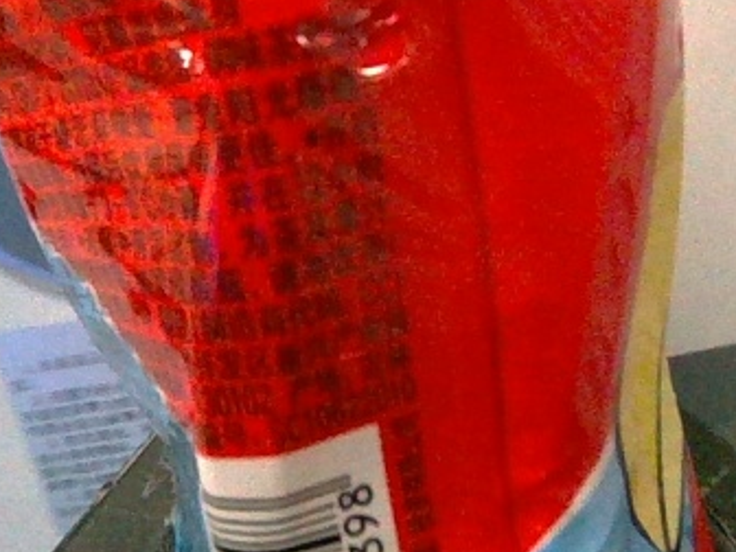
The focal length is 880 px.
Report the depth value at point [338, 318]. 6.2 centimetres
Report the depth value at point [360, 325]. 6.2 centimetres
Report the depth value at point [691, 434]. 8.6 centimetres
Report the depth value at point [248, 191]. 6.1 centimetres
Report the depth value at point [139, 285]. 6.5 centimetres
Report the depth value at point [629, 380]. 7.0 centimetres
